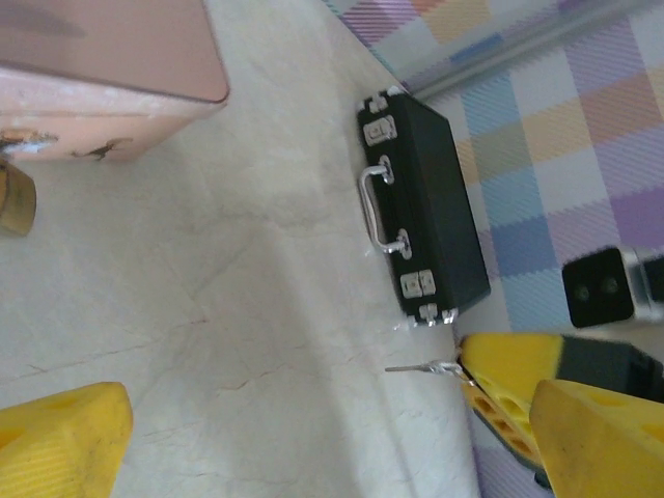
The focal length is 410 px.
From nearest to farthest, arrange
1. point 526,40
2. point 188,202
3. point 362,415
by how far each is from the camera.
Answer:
point 188,202 → point 362,415 → point 526,40

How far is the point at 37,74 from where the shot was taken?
0.135 m

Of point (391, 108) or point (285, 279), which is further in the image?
point (391, 108)

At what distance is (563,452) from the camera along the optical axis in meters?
0.082

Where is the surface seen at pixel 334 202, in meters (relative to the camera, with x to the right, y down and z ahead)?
(0.009, -0.051, 0.440)

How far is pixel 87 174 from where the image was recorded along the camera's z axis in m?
0.227

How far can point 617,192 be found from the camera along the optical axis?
23.56 inches

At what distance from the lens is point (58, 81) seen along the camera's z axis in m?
0.141

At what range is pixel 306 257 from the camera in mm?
378

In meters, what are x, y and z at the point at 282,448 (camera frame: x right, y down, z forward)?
(-0.032, 0.147, 0.299)

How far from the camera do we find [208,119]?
0.314 metres

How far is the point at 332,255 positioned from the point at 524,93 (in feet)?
1.693

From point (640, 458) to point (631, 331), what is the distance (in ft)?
0.617

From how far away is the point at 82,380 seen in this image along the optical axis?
202mm

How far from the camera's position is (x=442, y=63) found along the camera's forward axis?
0.735 metres

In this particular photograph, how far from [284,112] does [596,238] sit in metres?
0.507

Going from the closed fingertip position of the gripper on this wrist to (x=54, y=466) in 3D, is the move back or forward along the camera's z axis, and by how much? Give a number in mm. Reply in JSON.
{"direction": "back", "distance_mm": 24}

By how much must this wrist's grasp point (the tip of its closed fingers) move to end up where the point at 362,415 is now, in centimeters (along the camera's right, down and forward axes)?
(3.4, 12.5, 30.0)

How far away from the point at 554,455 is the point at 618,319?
16.0 cm

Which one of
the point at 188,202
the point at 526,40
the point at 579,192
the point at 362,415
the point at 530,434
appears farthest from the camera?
the point at 526,40

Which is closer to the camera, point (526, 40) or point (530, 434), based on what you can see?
point (530, 434)

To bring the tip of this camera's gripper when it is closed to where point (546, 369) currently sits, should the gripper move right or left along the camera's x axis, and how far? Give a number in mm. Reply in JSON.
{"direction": "right", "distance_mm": 87}

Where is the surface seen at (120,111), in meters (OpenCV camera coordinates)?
(-0.090, -0.061, 0.177)

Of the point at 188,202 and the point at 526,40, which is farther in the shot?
the point at 526,40

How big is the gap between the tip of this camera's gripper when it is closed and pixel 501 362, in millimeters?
106

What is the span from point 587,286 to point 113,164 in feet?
0.934

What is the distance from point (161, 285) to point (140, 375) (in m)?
0.053
